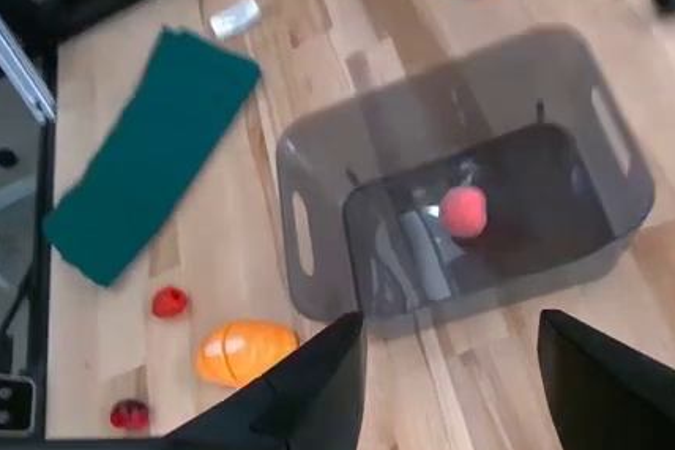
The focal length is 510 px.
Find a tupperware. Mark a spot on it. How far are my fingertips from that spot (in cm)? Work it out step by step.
Where the fingertips would meet: pixel (460, 332), depth ≈ 10.9 cm
Tupperware: pixel (447, 196), depth ≈ 34.1 cm
Forward = object depth − fingertip depth = 34.1 − 10.9 = 23.2 cm
Right of the fingertips ≈ 1.4 cm
Down from the fingertips ≈ -5.1 cm
Total distance = √(forward² + right² + down²) = √(23.2² + 1.4² + (-5.1)²) = 23.8 cm
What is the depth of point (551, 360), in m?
0.10
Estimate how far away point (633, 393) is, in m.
0.07
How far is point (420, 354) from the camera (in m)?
0.33
